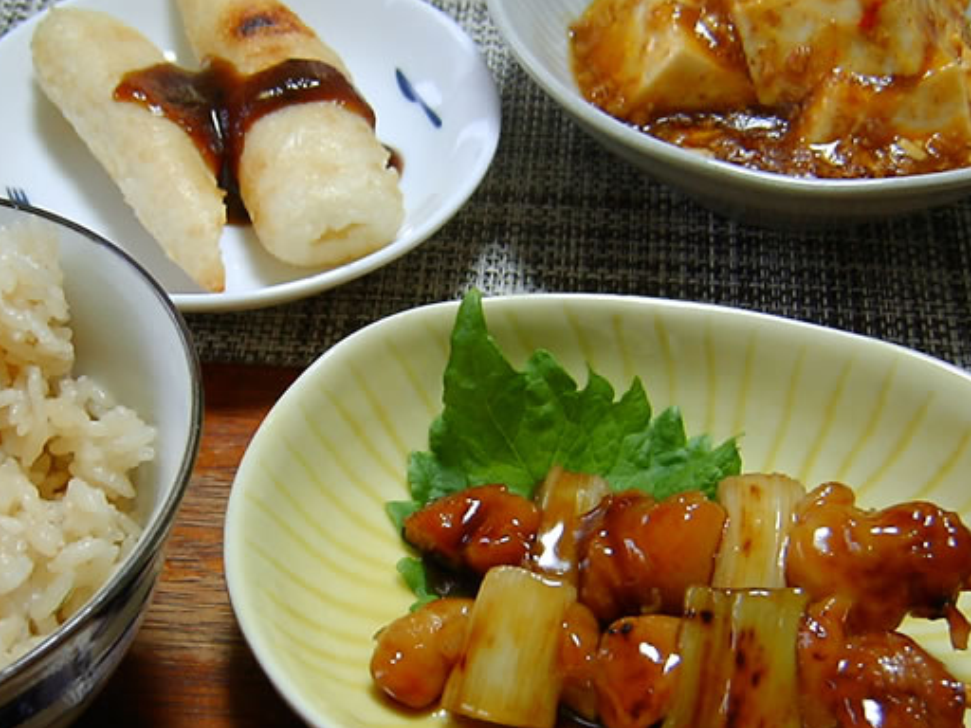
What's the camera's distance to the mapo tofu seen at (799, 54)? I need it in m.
It's 0.387 m away.

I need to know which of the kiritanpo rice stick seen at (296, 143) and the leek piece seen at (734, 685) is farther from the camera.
Farther: the kiritanpo rice stick

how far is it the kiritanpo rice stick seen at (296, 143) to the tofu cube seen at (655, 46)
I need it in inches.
approx 3.5 in

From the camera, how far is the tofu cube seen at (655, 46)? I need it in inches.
Depth: 15.4 in.

